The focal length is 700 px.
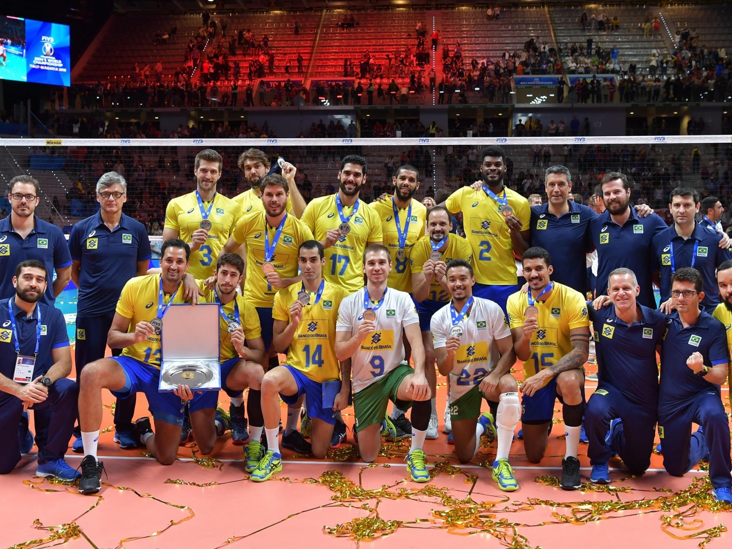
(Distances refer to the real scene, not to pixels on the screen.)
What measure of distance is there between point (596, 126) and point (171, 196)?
55.3ft

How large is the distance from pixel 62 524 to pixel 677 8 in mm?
37280

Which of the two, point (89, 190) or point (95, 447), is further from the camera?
point (89, 190)

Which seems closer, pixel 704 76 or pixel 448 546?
pixel 448 546

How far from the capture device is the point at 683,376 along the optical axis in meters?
5.55

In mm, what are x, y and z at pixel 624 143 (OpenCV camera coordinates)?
(3762, -1912, 10218)

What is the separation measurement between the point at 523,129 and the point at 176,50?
721 inches

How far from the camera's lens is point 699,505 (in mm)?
5049

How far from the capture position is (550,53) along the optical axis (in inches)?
1187

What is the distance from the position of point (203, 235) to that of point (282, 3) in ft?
109

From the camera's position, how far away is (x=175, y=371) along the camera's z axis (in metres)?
5.64

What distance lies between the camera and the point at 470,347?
19.8 ft

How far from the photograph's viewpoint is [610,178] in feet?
22.2

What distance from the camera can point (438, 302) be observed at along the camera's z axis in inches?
284

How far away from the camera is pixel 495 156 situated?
7078mm

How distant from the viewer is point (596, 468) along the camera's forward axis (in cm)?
565

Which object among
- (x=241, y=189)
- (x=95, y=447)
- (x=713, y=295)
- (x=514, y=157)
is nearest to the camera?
(x=95, y=447)

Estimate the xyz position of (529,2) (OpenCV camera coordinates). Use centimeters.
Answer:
(826, -1375, 3543)

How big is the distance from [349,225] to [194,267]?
167cm

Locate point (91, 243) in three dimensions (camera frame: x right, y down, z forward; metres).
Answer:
(-2.53, -0.28, 6.37)

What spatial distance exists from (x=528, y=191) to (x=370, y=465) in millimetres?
13535

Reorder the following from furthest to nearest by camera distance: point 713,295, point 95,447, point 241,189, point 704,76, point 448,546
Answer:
point 704,76, point 241,189, point 713,295, point 95,447, point 448,546

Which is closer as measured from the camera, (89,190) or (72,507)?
(72,507)
